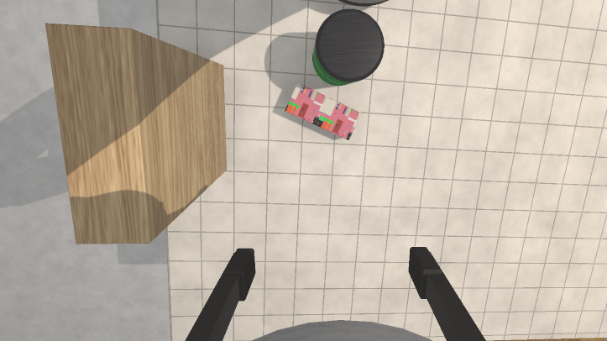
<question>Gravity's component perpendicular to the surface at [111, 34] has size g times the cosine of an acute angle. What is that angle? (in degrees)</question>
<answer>0 deg</answer>
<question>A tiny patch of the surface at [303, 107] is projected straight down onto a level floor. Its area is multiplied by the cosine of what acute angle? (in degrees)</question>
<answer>0 deg</answer>
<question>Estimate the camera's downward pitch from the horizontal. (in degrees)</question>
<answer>76 deg</answer>
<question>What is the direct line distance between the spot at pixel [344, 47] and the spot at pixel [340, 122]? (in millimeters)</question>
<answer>114 millimeters</answer>
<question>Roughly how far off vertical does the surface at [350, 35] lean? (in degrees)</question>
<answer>90 deg</answer>
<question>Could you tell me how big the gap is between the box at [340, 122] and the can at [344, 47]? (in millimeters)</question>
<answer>18 millimeters</answer>
